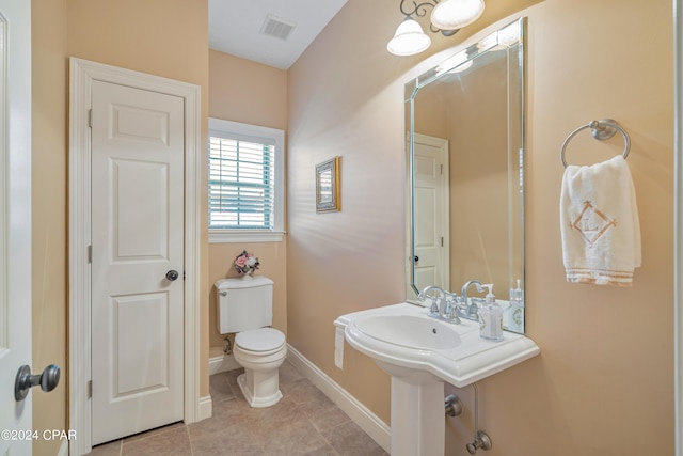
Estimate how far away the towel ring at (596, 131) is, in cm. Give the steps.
Edges: (560, 149), (630, 138)
Actual size ≈ 21.9 cm
Size in the image = √((630 − 560)² + (149 − 138)²) = 71 px
Focal length ≈ 310 px
Distance from the camera = focal length × actual size / size in the image = 310 × 21.9 / 71 = 95.6 cm
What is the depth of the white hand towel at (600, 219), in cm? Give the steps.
Edges: (597, 162), (606, 285)
Actual size ≈ 35.5 cm
Size in the image = √((606 − 597)² + (285 − 162)²) = 123 px
Distance from the camera = focal length × actual size / size in the image = 310 × 35.5 / 123 = 89.5 cm
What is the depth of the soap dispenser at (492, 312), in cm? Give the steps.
Edges: (489, 283), (491, 340)
Actual size ≈ 21.1 cm
Size in the image = √((491 − 489)² + (340 − 283)²) = 57 px
Distance from the camera = focal length × actual size / size in the image = 310 × 21.1 / 57 = 114.8 cm
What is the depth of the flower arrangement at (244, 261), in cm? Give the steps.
Edges: (237, 273), (257, 257)
Actual size ≈ 22.4 cm
Size in the image = √((257 − 237)² + (273 − 257)²) = 26 px
Distance from the camera = focal length × actual size / size in the image = 310 × 22.4 / 26 = 267.1 cm
